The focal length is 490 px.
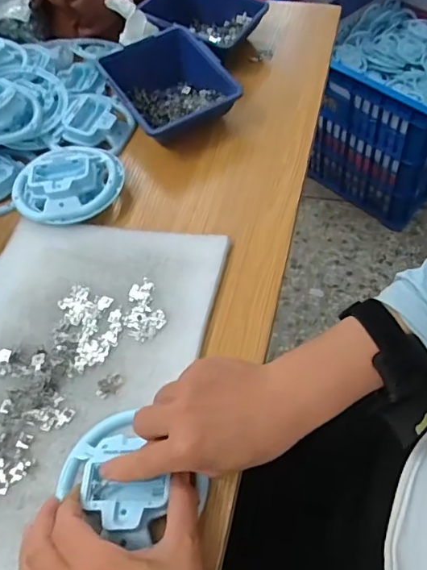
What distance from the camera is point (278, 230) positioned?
50.6 cm

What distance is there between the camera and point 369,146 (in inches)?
46.39

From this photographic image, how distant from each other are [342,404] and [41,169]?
379mm

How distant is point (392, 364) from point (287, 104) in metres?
0.398

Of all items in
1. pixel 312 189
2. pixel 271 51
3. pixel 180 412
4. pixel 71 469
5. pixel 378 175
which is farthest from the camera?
pixel 312 189

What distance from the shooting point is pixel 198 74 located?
23.46 inches

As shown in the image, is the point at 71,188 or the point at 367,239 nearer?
the point at 71,188

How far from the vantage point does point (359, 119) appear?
114.0 centimetres

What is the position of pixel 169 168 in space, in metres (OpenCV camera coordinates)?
(-0.048, -0.134, 0.564)

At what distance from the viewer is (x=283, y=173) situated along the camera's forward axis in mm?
537

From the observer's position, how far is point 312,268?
4.218ft

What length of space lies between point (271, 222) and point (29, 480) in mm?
308

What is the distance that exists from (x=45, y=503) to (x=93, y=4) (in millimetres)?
564

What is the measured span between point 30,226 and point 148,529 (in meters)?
0.306

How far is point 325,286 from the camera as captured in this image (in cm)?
125.3

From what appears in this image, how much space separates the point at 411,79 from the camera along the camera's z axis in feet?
4.526

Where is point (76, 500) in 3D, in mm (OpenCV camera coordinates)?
(-88, 140, 345)

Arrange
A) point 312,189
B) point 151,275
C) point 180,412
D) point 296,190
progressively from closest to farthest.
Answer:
point 180,412 < point 151,275 < point 296,190 < point 312,189

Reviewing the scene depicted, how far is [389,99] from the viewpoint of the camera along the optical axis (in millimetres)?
1036

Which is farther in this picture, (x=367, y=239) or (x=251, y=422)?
(x=367, y=239)

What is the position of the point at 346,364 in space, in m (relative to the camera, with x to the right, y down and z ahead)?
(0.090, 0.052, 0.323)

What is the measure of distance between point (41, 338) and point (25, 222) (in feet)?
0.428

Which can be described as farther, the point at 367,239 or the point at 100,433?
the point at 367,239
